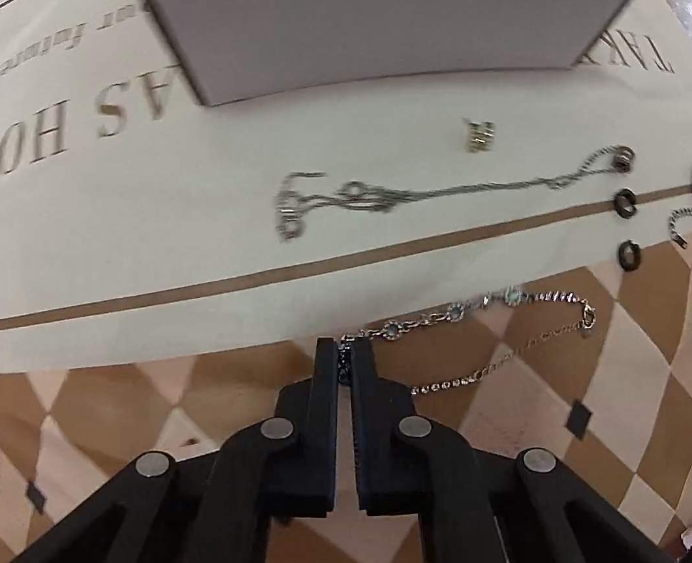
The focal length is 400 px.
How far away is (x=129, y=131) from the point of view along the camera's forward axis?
5.61 inches

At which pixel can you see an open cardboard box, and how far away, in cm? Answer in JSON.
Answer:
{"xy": [390, 22], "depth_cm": 11.4}

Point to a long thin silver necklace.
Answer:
(442, 195)

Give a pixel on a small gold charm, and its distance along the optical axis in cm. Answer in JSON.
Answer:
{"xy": [479, 135], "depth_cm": 14.7}

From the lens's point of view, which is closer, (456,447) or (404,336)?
(456,447)

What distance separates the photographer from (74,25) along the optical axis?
148 mm

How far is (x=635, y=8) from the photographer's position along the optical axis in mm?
166

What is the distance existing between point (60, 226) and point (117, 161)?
1.48 inches

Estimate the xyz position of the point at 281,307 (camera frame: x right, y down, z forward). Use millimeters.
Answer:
(-22, 9, 137)

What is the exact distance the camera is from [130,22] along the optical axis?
0.490 ft

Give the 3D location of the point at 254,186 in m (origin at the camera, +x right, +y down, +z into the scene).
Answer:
(-0.033, -0.035, 0.142)

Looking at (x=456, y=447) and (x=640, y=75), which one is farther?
(x=640, y=75)

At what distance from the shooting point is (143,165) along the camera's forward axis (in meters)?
0.141

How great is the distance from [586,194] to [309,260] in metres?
0.120

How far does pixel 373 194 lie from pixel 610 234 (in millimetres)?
106

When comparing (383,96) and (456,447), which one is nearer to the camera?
(456,447)

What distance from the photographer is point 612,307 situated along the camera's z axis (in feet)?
0.467

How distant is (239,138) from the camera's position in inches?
5.65

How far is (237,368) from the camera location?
0.134 m

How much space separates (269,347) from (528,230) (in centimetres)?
10.6

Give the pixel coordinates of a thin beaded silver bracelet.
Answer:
(513, 298)
